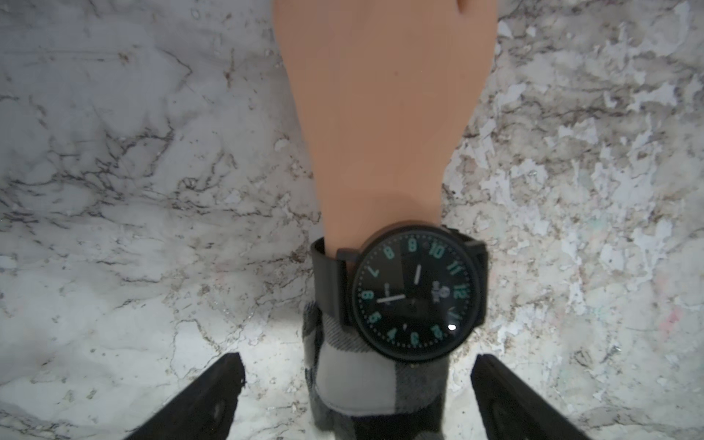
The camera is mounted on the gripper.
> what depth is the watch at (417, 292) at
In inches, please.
3.3
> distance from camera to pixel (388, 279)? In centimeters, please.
8.3
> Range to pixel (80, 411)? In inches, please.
5.2
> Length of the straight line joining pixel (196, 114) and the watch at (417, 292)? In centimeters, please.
12.2
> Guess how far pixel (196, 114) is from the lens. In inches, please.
4.5
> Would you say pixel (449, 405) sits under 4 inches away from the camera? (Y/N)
N.
